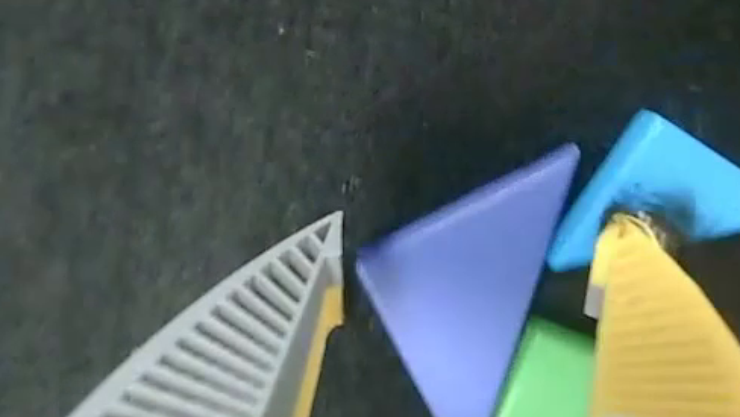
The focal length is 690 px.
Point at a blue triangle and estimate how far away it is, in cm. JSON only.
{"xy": [680, 191], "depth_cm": 12.5}
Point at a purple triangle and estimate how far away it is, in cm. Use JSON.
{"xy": [469, 288], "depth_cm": 12.4}
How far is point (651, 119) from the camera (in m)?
0.124
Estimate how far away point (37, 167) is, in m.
0.135
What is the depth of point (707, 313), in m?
0.097
